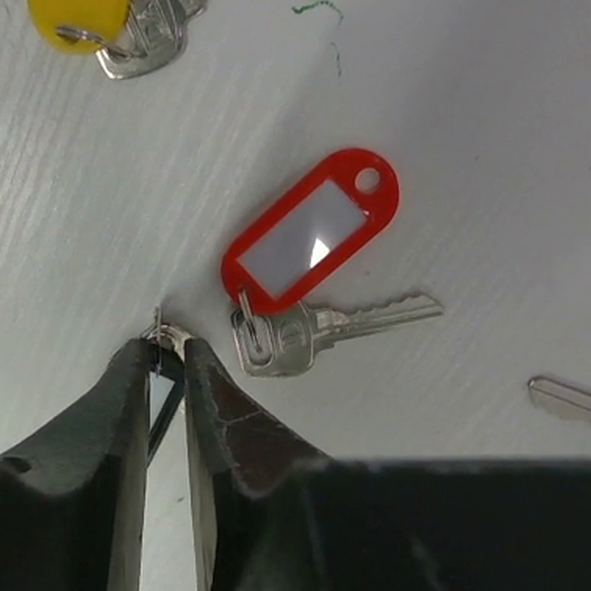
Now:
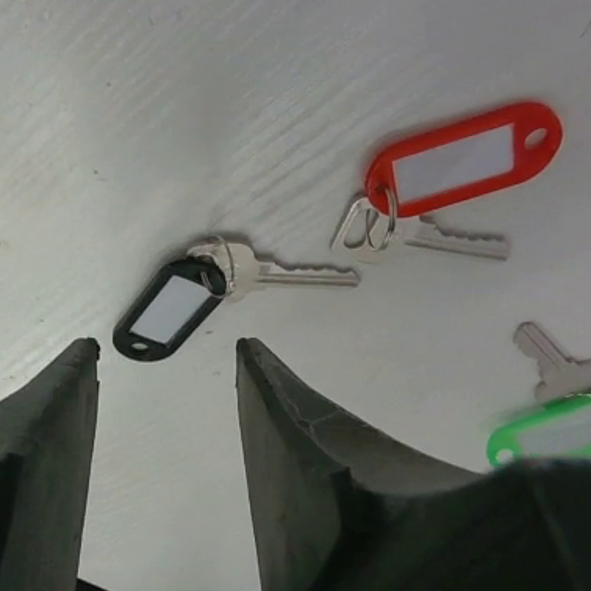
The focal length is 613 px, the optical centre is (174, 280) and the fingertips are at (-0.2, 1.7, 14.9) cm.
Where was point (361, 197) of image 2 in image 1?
[238, 308]
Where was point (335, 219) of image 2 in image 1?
[227, 340]
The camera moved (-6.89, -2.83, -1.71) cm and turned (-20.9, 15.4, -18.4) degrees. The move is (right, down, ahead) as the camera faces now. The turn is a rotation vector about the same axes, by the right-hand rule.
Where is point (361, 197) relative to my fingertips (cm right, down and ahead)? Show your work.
Match in image 1: (238, 308)
Lens distortion: small
Corrected for the turn = (238, 308) rotated by (20.9, -15.4, 18.4) degrees = (97, 72)
Parallax in x = 97 - 361 = -264 px
Pixels from centre = 97 - 174 = -77 px
Depth = (focal length * move right - pixels from centre * move ahead) / parallax = (613 * (-6.89) - (-77) * (-1.71)) / (-264) = (-4223.57 - 131.67) / (-264) = -4355.24 / (-264) = 16.5 cm
Right of the camera = (x - centre x) * depth / focal length = (361 - 174) * 16.5 / 613 = 5.0 cm
Down from the camera = (y - centre y) * depth / focal length = (197 - 280) * 16.5 / 613 = -2.2 cm
From the fingertips = (right, down, depth) - fingertips = (5.0, -2.2, 16.5) - (-0.2, 1.7, 14.9) = (5.2, -3.9, 1.6) cm
Would the fingertips close on that exact spot? no
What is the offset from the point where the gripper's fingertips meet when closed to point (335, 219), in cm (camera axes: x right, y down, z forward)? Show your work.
Match in image 1: (227, 340)
Lens distortion: small
Corrected for the turn = (227, 340) rotated by (20.9, -15.4, 18.4) degrees = (76, 101)
Parallax in x = 76 - 335 = -259 px
Pixels from centre = 76 - 174 = -98 px
Depth = (focal length * move right - pixels from centre * move ahead) / parallax = (613 * (-6.89) - (-98) * (-1.71)) / (-259) = (-4223.57 - 167.58) / (-259) = -4391.15 / (-259) = 17.0 cm
Right of the camera = (x - centre x) * depth / focal length = (335 - 174) * 17.0 / 613 = 4.5 cm
Down from the camera = (y - centre y) * depth / focal length = (219 - 280) * 17.0 / 613 = -1.7 cm
From the fingertips = (right, down, depth) - fingertips = (4.5, -1.7, 17.0) - (-0.2, 1.7, 14.9) = (4.7, -3.4, 2.1) cm
Would the fingertips close on that exact spot? no
